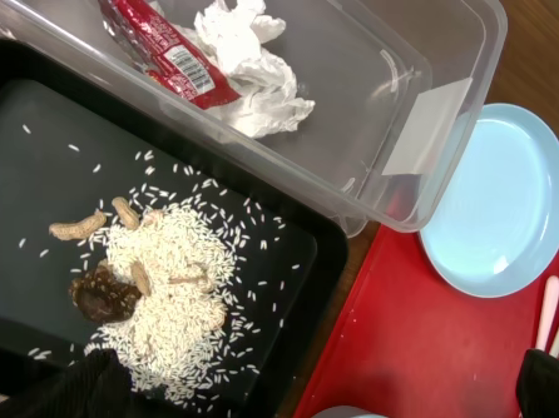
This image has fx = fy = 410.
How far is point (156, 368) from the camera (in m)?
0.295
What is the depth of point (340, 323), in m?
0.351
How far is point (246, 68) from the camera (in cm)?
26.8
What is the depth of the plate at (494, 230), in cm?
41.9
